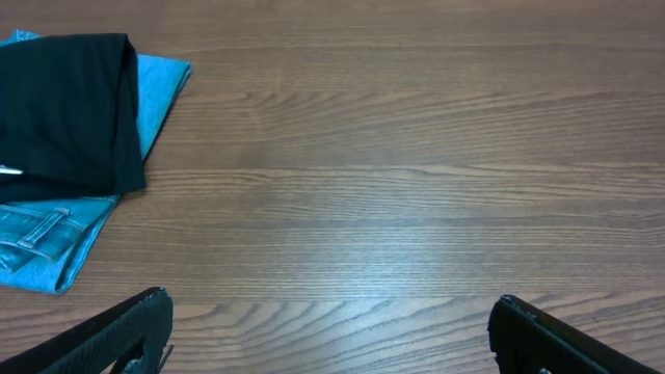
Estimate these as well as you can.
Which way must you shift to be aligned with the black fabric at 68,74: left or right? left
Project the fingertip-to-black fabric at 68,74 vector onto the approach axis: how long is it? In centimetres, please. Number only. 32.6
In the tool frame, what's the up-or-down component of the offset to the black fabric at 68,74 from the tool axis? In centimetres, please. Number only. Positive means up. +2.1
